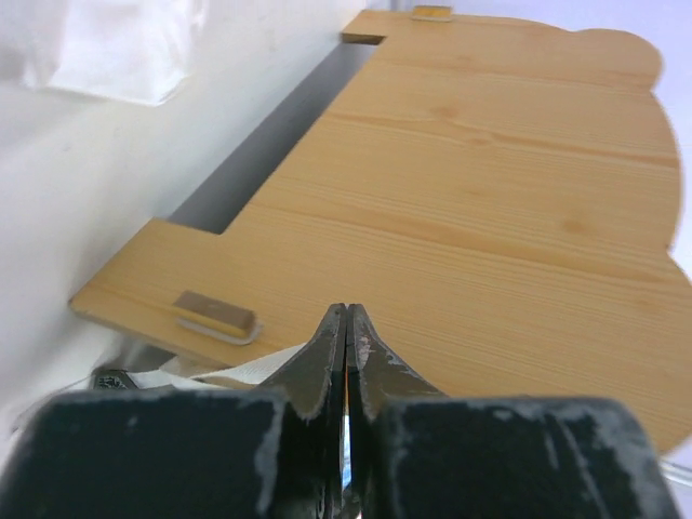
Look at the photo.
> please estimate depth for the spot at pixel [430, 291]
The range from the camera to the spot at pixel [430, 291] is 18.0 centimetres.
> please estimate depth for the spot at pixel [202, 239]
The range from the camera to the spot at pixel [202, 239] is 21.0 centimetres.
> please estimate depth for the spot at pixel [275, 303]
The range from the camera to the spot at pixel [275, 303] is 18.1 centimetres.
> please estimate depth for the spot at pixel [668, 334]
The range from the camera to the spot at pixel [668, 334] is 15.7 centimetres.
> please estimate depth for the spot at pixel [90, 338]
The range from the camera to the spot at pixel [90, 338] is 20.4 centimetres.
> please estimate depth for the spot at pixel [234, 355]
The range from the camera to the spot at pixel [234, 355] is 16.5 centimetres.
